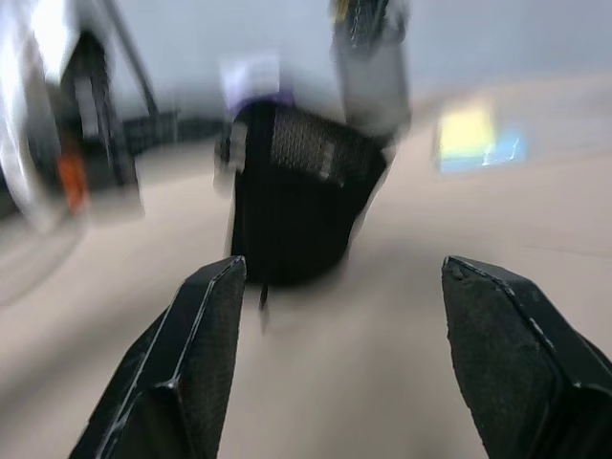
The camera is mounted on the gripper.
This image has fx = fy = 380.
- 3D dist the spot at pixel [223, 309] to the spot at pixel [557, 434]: 6.3 cm
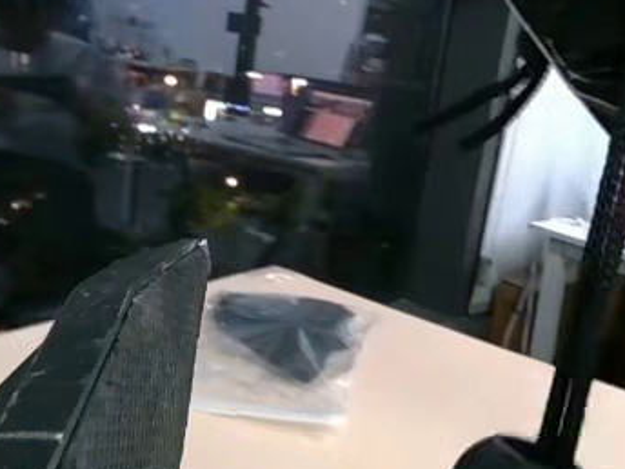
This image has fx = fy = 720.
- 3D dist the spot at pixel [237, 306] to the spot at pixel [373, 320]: 14.6 cm
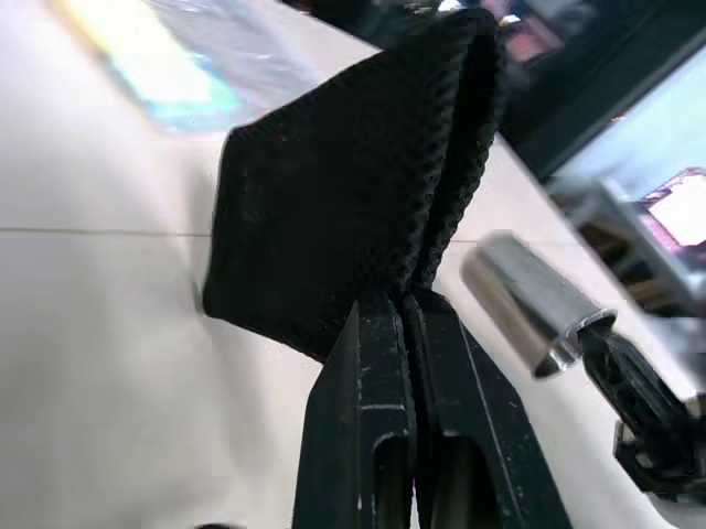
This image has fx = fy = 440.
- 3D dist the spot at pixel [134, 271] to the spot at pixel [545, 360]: 24.4 cm
